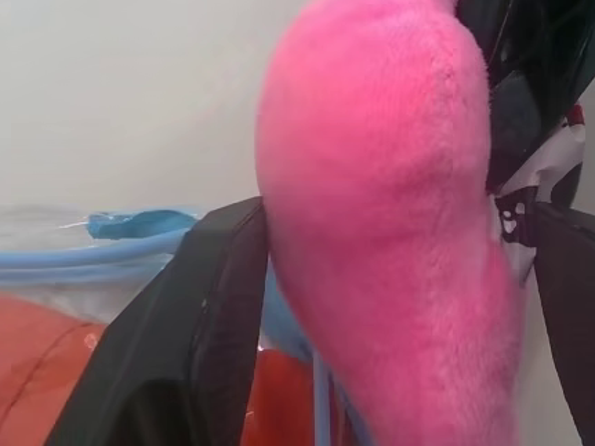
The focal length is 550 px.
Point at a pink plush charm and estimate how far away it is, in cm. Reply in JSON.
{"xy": [399, 287], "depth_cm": 7.9}
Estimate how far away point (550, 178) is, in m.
0.104
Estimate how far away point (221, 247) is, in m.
0.074
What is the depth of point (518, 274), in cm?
9.2
